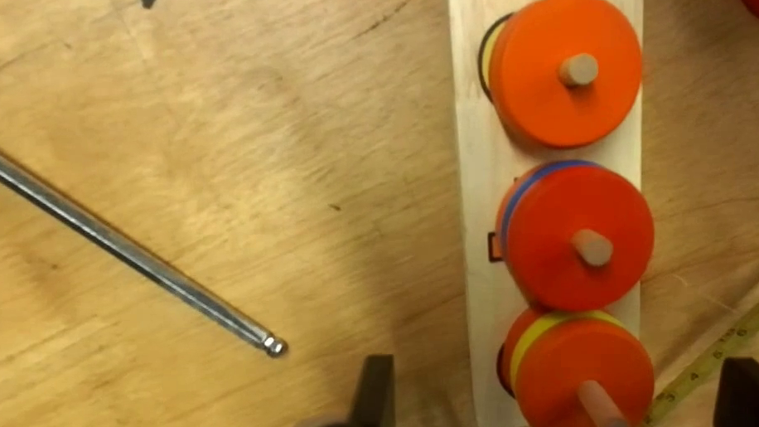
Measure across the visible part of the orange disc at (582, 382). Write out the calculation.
Actual span: about 3.7 cm
Opposite edges: (524, 418), (643, 346)
Apparent span = sqrt((643 - 524)^2 + (418 - 346)^2) = 139 px
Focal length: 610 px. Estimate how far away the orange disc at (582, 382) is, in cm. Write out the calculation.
Depth = focal length * actual span / apparent span = 610 * 3.7 / 139 = 16.2 cm
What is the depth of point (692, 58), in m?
0.191
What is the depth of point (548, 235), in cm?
14.9
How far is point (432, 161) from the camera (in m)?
0.193
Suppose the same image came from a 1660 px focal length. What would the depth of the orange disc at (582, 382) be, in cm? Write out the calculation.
Depth = focal length * actual span / apparent span = 1660 * 3.7 / 139 = 44.2 cm
